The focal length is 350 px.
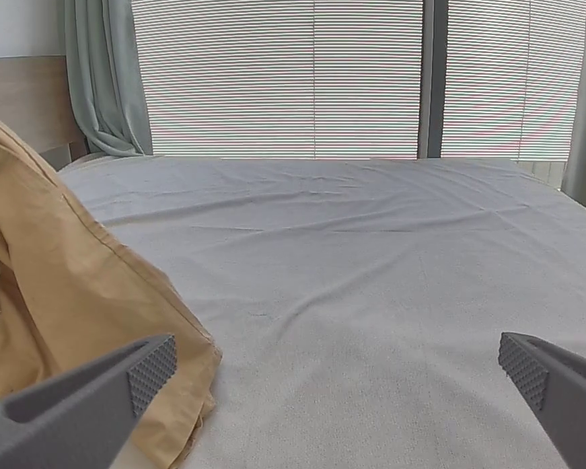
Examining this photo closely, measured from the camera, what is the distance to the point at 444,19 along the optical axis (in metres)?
1.133

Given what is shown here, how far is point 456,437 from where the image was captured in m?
0.345

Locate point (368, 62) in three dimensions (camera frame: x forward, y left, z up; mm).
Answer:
(1352, -316, 733)

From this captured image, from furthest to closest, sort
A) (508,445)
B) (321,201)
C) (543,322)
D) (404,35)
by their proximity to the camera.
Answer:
(404,35)
(321,201)
(543,322)
(508,445)

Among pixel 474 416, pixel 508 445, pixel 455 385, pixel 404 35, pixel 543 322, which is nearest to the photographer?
pixel 508 445

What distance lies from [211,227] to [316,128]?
835 mm

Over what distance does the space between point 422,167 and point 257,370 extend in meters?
1.039

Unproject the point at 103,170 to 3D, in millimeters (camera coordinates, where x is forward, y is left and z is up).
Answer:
(1335, 776, 232)

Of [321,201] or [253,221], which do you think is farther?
[321,201]

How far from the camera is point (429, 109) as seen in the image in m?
1.315

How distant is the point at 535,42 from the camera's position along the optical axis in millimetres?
1115

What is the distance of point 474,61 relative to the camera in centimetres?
120.7

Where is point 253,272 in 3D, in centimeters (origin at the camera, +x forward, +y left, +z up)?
(68.8, 7.6, -7.4)

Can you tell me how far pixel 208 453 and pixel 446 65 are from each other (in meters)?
1.449

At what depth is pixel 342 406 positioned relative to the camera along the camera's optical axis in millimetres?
409

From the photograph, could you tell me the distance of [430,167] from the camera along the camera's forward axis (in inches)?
49.02

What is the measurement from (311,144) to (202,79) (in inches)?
22.74

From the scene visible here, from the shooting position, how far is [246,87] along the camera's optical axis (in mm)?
1445

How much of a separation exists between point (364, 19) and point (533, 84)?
2.655 ft

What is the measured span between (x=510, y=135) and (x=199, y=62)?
1.435 metres

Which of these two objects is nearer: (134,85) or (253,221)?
(253,221)

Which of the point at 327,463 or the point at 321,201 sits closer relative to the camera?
the point at 327,463

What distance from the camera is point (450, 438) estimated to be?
0.345m
